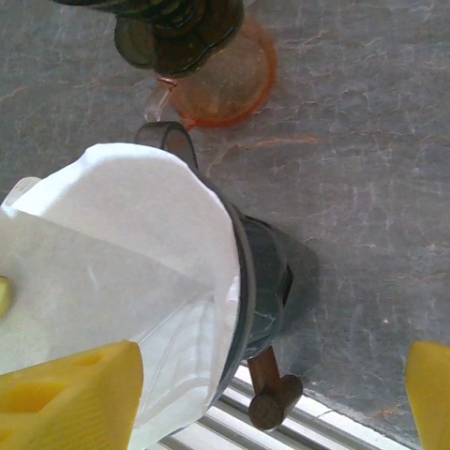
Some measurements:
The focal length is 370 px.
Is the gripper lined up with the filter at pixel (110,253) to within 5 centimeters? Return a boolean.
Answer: False
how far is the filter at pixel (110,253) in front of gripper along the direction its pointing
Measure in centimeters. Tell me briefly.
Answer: I'd say 6 centimeters.
